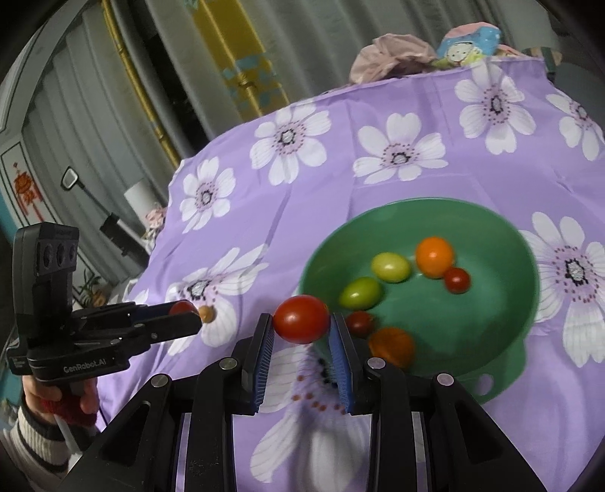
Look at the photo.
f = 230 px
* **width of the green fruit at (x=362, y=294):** 5 cm
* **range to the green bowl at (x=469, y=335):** 16 cm
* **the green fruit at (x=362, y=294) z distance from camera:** 23 cm
